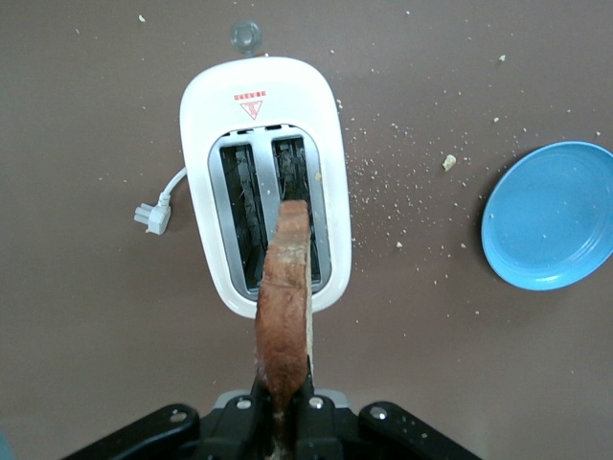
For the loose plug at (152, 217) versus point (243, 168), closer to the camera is point (243, 168).
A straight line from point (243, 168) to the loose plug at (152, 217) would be 7.5 inches long.
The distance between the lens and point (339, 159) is 11.9 inches.
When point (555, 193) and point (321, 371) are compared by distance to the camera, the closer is point (555, 193).
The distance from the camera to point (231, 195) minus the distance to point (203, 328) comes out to -8.2 inches.
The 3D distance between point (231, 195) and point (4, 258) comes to 14.5 inches.
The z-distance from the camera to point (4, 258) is 18.5 inches.
